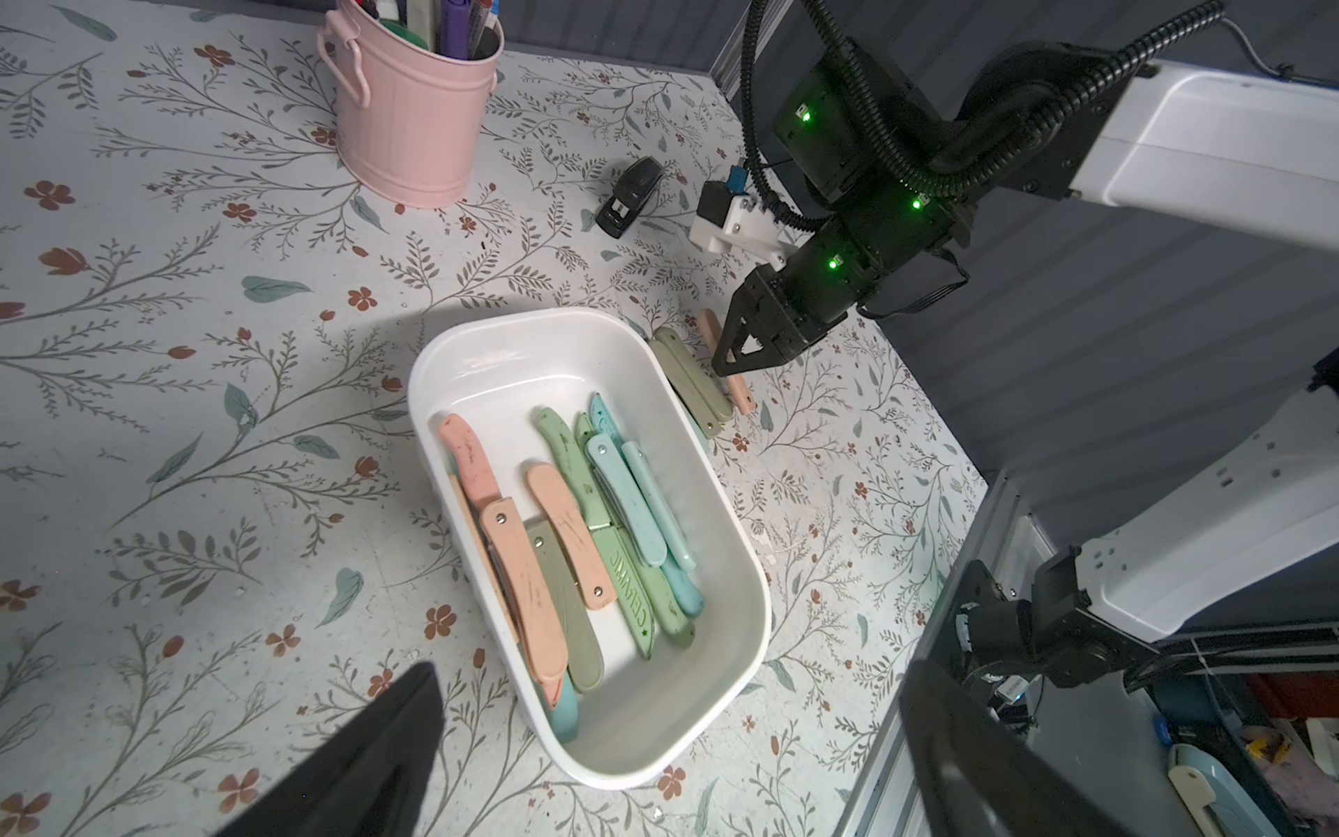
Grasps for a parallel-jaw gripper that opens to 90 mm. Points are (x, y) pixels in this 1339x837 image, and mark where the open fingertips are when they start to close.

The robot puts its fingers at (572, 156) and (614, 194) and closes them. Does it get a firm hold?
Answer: No

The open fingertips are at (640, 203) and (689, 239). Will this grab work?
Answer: No

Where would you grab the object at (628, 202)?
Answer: [[608, 182], [649, 217]]

